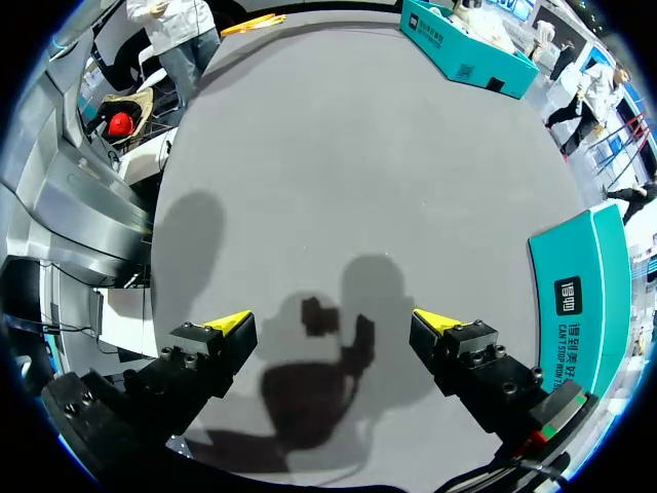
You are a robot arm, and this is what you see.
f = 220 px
Query: How far is point (398, 291) from me, looking through this camera?
Result: 24.5 centimeters.
Query: From the viewpoint of this shot, is point (233, 212) under 13 centimeters away?
Result: No.
Query: Depth of point (486, 266) from the viewer?
Result: 24.8 centimeters.
Query: Give an estimate of the distance between point (398, 291) and point (373, 274).
Result: 3.7 centimeters.
Query: What's the camera's distance to point (461, 186)?
Result: 28.2 centimeters.
Query: Give the depth of point (320, 97) relative to the camera.
Result: 33.7 centimeters.
Query: What depth would a depth sensor at the camera report for point (372, 173)?
Result: 28.9 centimeters.
Query: Estimate the distance from the camera to point (373, 274).
Result: 25.1 centimeters.
